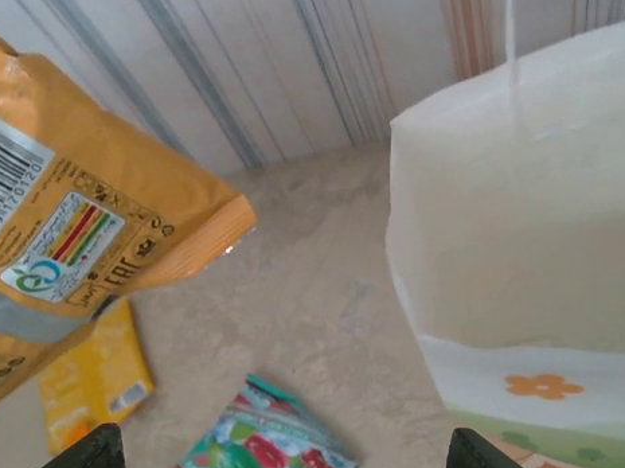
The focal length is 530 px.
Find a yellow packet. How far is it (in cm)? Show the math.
Pixel: (98, 382)
Opposite edges: (47, 428), (139, 343)
Span in pixels = √((139 − 47)² + (428 − 343)²) = 125 px
Real span ≈ 13.1 cm
Distance from the camera = focal length × real span ÷ span in pixels = 530 × 13.1 ÷ 125 = 55.5 cm
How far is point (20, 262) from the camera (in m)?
0.162
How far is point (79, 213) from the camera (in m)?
0.161
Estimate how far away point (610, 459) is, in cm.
24.0
